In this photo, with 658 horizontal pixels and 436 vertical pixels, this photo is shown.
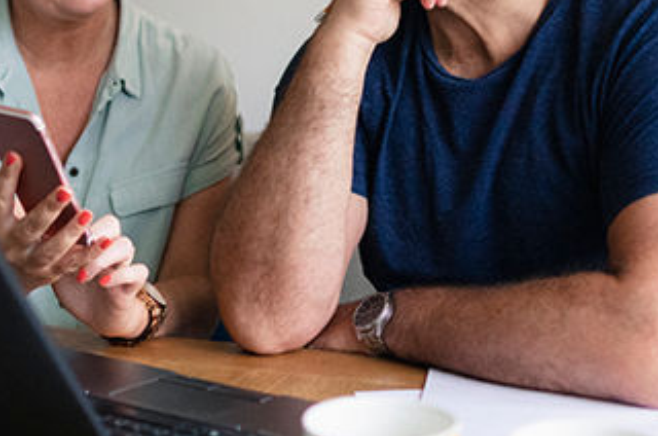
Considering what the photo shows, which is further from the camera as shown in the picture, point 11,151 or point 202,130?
point 202,130

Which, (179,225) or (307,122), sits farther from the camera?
(179,225)

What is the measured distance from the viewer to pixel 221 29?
2772 mm

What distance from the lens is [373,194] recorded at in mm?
1486

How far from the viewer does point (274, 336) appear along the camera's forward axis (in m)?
1.23

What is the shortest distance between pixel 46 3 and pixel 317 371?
809 millimetres

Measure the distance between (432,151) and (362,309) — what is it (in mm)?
301

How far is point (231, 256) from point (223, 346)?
10 cm

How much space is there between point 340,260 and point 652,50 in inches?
15.9

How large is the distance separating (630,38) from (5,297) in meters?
0.89

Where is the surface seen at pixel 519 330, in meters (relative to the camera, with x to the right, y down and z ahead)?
(0.17, 0.10, 1.10)

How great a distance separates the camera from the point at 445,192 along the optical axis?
1.45 metres

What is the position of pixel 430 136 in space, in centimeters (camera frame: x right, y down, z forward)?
(12, -10, 147)

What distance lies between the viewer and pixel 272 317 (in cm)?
124

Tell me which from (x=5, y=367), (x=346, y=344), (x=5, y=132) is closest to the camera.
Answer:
(x=5, y=367)

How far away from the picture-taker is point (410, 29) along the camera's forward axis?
1.53 meters

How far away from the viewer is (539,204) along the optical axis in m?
1.41

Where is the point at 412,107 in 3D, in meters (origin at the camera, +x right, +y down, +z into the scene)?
(0.10, -0.14, 1.49)

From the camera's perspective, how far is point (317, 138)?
133cm

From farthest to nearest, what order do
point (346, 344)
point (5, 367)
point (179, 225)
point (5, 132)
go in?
1. point (179, 225)
2. point (346, 344)
3. point (5, 132)
4. point (5, 367)

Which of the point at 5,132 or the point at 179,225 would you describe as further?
the point at 179,225

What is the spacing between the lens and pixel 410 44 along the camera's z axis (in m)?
1.52

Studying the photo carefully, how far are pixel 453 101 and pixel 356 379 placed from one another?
1.51 feet
